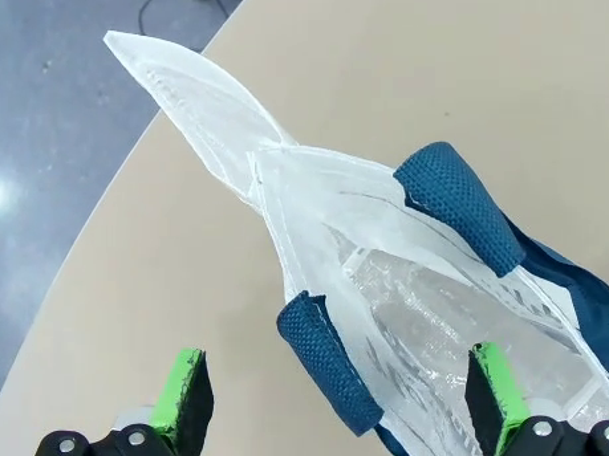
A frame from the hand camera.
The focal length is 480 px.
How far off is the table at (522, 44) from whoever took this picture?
13.5 in.
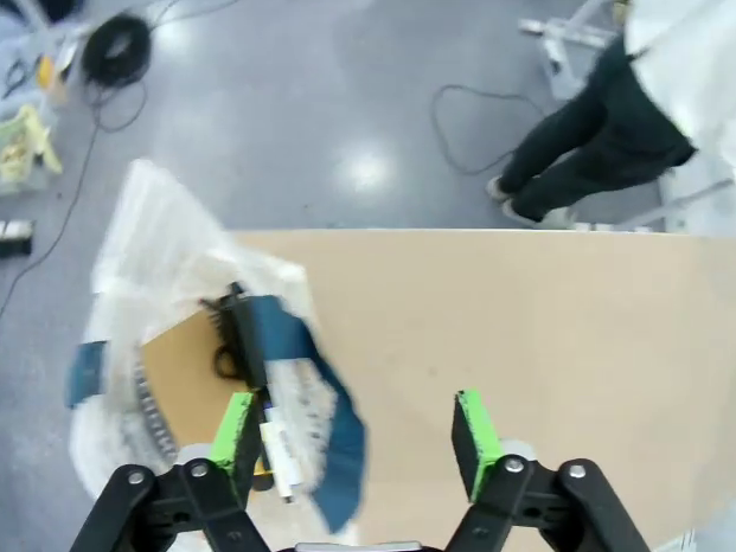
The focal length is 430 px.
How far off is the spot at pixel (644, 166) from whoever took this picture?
33.7 in.
